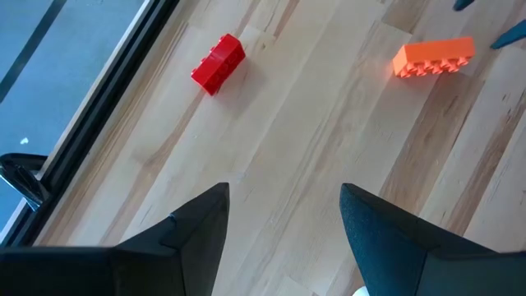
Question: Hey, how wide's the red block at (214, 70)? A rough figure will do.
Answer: 3 centimeters

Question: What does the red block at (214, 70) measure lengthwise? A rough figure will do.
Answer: 6 centimeters

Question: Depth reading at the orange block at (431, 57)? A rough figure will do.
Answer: 25 centimeters

